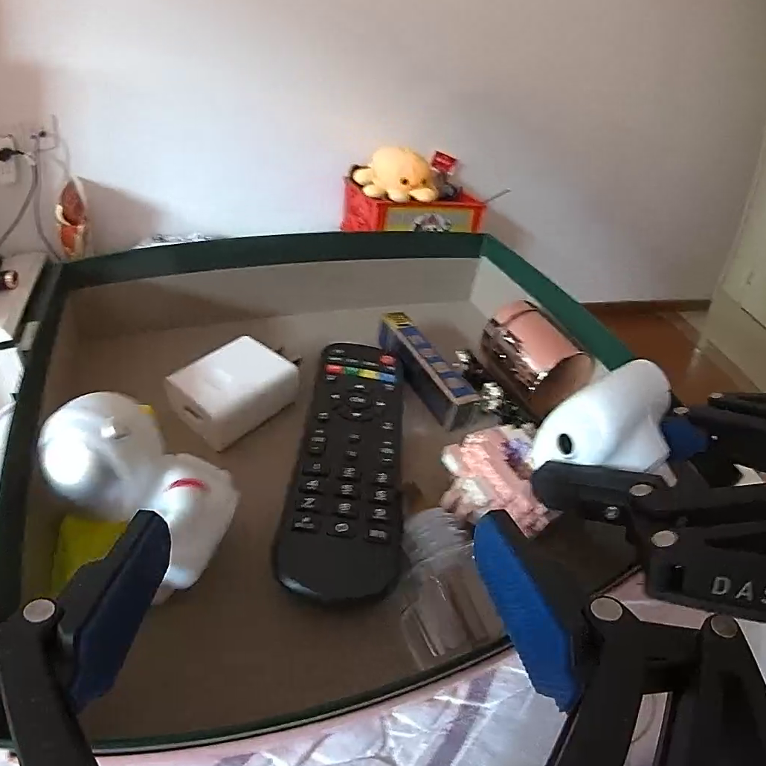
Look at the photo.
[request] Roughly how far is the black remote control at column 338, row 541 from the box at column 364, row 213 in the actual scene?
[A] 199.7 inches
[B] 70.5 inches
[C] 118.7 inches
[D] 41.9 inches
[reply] [D]
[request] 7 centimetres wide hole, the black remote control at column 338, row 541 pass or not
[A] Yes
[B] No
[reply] [A]
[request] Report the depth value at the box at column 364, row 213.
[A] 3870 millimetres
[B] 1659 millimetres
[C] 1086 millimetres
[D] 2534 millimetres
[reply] [C]
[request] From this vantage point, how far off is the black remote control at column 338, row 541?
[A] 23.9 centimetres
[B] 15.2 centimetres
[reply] [B]
